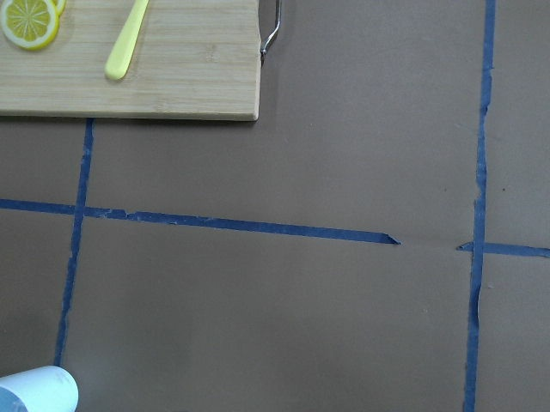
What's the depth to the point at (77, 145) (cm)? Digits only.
41.3
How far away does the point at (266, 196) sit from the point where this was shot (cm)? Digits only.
39.6
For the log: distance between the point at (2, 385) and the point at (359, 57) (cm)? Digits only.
43.0
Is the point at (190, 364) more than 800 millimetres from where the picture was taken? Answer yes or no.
No.
